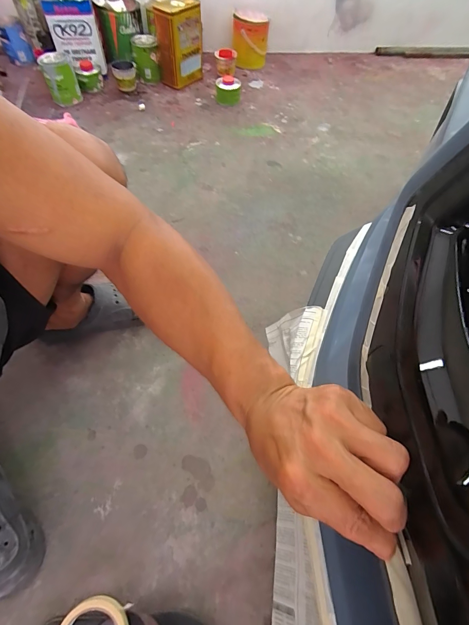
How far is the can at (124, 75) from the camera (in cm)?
121.7
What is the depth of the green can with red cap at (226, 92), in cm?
122.0
